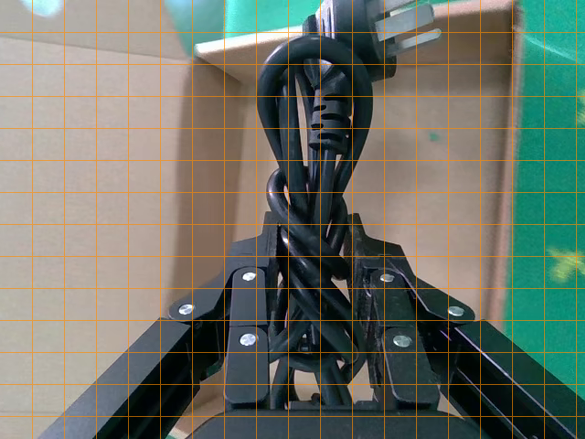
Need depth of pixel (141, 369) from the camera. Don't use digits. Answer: Nine centimetres.
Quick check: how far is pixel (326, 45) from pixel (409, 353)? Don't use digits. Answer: Nine centimetres.
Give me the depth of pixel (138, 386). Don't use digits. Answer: Eight centimetres.
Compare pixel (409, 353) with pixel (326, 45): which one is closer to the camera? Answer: Pixel (409, 353).
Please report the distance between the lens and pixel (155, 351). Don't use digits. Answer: Nine centimetres.
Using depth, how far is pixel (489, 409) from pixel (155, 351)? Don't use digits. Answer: Eight centimetres.
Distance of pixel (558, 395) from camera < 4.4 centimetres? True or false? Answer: False.
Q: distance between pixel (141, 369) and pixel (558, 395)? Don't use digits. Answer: Nine centimetres.
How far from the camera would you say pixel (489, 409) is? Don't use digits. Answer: Nine centimetres.
